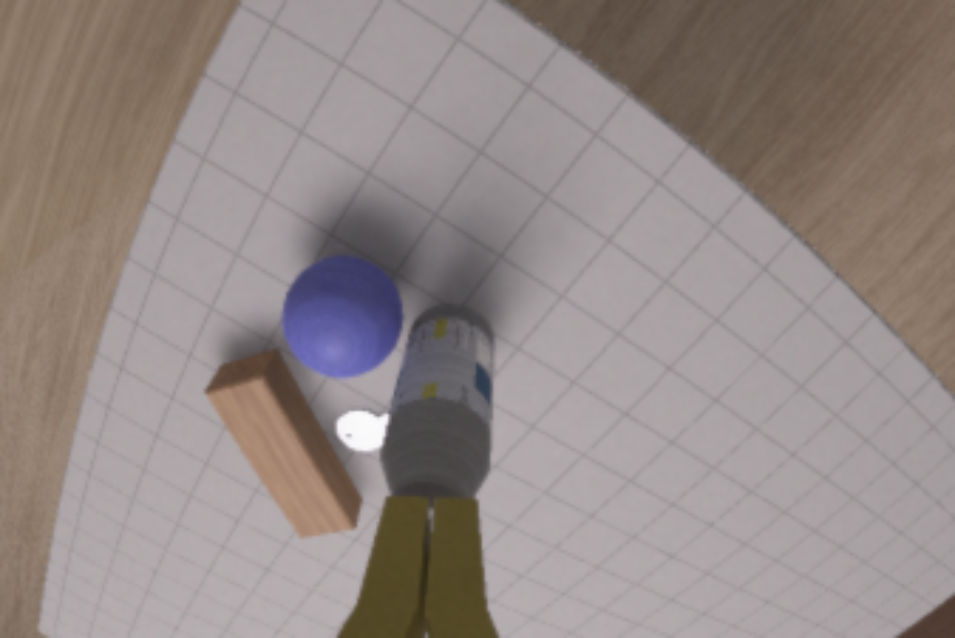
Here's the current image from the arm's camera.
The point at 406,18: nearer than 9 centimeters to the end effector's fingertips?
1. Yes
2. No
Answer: 2. No
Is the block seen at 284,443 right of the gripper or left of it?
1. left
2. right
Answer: 1. left
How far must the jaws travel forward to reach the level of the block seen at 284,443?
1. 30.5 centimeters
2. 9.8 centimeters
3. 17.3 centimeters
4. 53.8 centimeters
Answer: 3. 17.3 centimeters
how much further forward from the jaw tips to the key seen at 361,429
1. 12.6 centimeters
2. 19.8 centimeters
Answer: 2. 19.8 centimeters
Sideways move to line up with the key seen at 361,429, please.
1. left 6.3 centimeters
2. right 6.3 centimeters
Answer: 1. left 6.3 centimeters
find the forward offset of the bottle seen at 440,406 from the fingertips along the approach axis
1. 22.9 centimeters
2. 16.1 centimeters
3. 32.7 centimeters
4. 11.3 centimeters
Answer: 4. 11.3 centimeters
